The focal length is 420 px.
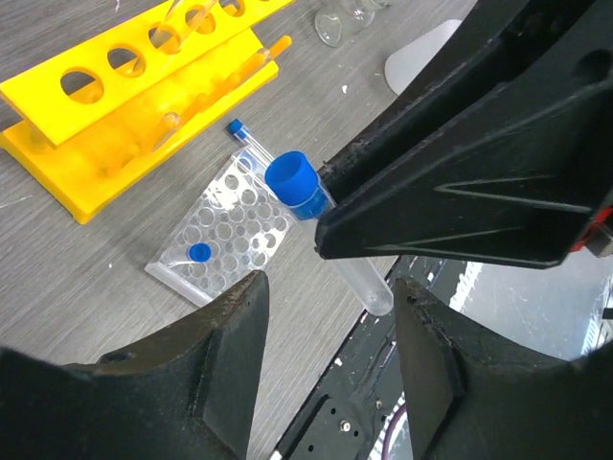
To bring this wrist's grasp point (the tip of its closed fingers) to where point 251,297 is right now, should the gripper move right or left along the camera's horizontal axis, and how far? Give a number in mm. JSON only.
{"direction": "left", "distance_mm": 24}

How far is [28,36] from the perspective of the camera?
0.32 metres

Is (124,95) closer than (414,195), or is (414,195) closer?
(414,195)

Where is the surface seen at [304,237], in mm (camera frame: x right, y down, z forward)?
(-2, 7, 429)

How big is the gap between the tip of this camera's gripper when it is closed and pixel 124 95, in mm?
190

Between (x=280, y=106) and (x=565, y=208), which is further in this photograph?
(x=280, y=106)

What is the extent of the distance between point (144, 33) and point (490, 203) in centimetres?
24.7

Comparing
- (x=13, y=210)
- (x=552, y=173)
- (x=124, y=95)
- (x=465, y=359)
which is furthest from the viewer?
(x=13, y=210)

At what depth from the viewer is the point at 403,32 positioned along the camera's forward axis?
0.56 meters

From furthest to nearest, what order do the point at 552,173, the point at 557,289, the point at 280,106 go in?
the point at 557,289 > the point at 280,106 > the point at 552,173

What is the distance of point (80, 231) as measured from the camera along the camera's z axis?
1.044 ft

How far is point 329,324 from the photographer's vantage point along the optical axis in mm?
433

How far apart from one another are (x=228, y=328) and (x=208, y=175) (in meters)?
0.30

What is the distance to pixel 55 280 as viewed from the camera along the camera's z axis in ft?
1.00

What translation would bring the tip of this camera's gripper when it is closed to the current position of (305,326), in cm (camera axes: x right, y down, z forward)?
(-0.9, 7.8, 26.8)

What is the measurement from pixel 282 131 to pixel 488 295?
39.3cm

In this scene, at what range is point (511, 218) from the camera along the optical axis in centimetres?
12.5

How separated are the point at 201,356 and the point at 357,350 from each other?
39.2 centimetres

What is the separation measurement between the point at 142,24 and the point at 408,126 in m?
0.22

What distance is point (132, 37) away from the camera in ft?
0.87

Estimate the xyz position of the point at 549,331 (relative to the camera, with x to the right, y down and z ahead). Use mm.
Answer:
(422, 176, 686)

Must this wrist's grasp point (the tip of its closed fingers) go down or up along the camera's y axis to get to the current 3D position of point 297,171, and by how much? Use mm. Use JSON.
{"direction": "up", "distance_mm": 34}

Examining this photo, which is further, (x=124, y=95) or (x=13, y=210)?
(x=13, y=210)

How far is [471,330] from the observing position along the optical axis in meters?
0.09

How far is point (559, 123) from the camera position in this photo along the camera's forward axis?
104 mm

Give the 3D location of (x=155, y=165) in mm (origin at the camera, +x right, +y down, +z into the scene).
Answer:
(-122, -53, 346)

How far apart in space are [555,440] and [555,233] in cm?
9.8
